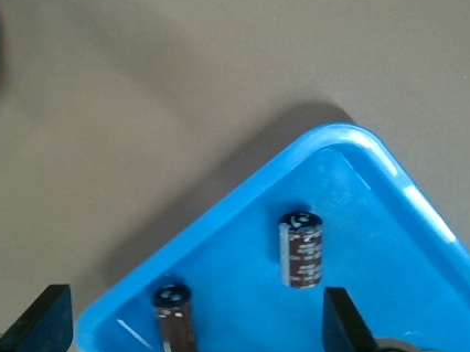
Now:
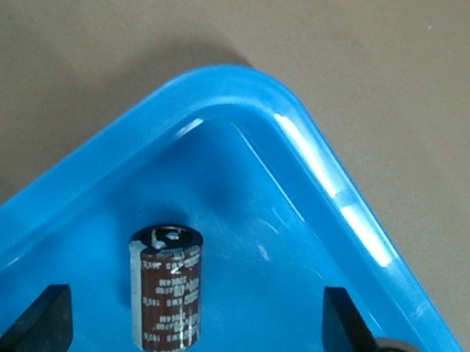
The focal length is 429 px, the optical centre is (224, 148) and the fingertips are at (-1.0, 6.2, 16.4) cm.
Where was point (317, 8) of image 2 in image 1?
[390, 78]
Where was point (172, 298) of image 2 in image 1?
[307, 255]
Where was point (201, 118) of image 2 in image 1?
[320, 153]
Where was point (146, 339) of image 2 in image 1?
[292, 279]
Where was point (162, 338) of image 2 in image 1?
[302, 278]
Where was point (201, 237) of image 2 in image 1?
[321, 219]
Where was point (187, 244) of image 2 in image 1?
[313, 224]
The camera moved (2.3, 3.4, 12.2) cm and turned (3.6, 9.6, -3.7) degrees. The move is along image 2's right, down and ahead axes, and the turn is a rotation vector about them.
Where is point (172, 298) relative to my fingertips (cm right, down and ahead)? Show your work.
In image 1: (307, 255)
Lens distortion: small
Corrected for the turn = (307, 255) rotated by (-3.6, -9.6, 3.7) degrees = (227, 285)
Shift in x = 227 - 172 = 55 px
Pixels from centre = 227 - 224 = 3 px
Depth = (focal length × move right - pixels from centre × move ahead) / shift = (429 × 2.3 - 3 × 12.2) / 55 = (986.7 - 36.6) / 55 = 950.1 / 55 = 17.3 cm
Right of the camera = (x - centre x) × depth / focal length = (172 - 224) × 17.3 / 429 = -2.1 cm
Down from the camera = (y - centre y) × depth / focal length = (298 - 148) × 17.3 / 429 = 6.0 cm
From the fingertips = (right, down, depth) - fingertips = (-2.1, 6.0, 17.3) - (-1.0, 6.2, 16.4) = (-1.1, -0.2, 0.9) cm
Between the fingers? maybe
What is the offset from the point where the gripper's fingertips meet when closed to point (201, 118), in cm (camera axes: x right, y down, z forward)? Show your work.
In image 1: (320, 153)
Lens distortion: small
Corrected for the turn = (320, 153) rotated by (-3.6, -9.6, 3.7) degrees = (245, 183)
Shift in y = 183 - 118 = 65 px
Pixels from centre = 183 - 148 = 35 px
Depth = (focal length × move down - pixels from centre × move ahead) / shift = (429 × 3.4 - 35 × 12.2) / 65 = (1458.6 - 427) / 65 = 1031.6 / 65 = 15.9 cm
Right of the camera = (x - centre x) × depth / focal length = (201 - 224) × 15.9 / 429 = -0.9 cm
Down from the camera = (y - centre y) × depth / focal length = (118 - 148) × 15.9 / 429 = -1.1 cm
From the fingertips = (right, down, depth) - fingertips = (-0.9, -1.1, 15.9) - (-1.0, 6.2, 16.4) = (0.1, -7.3, -0.5) cm
Between the fingers? no
